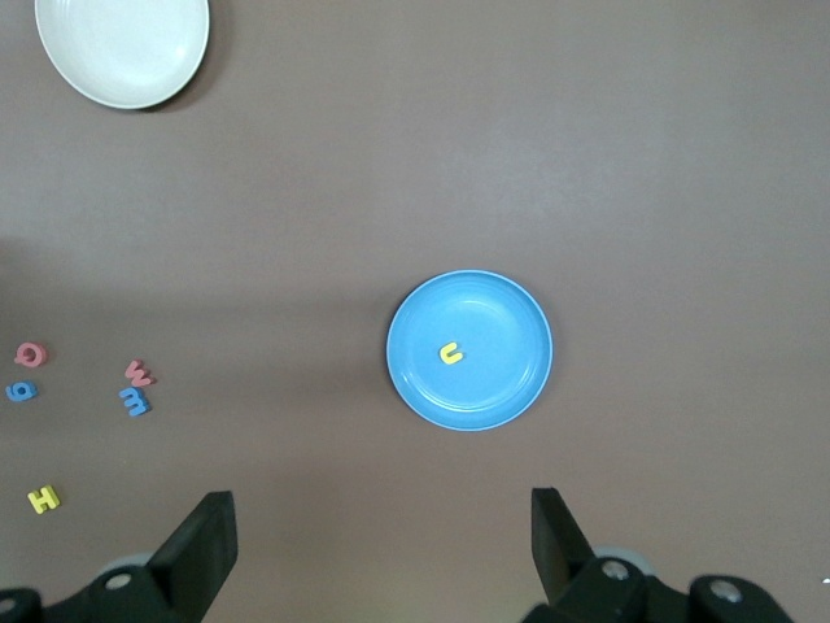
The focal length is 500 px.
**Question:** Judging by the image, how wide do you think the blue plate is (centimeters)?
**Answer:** 19.9

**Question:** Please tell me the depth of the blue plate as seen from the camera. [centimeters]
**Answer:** 61.7

